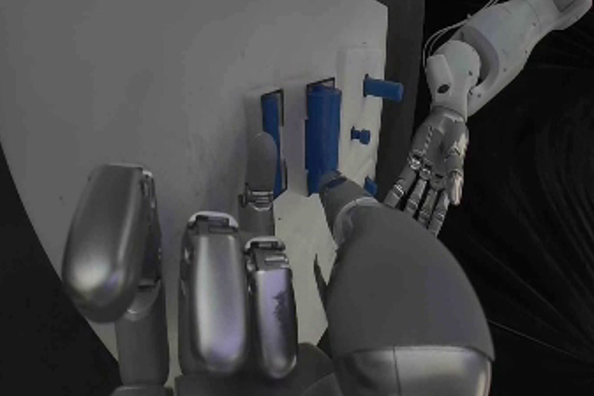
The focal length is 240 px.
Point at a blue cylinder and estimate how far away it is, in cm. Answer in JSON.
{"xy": [323, 102], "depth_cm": 14.6}
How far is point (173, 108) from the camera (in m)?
0.095
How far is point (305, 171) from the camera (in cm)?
16.9
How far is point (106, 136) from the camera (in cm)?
7.3
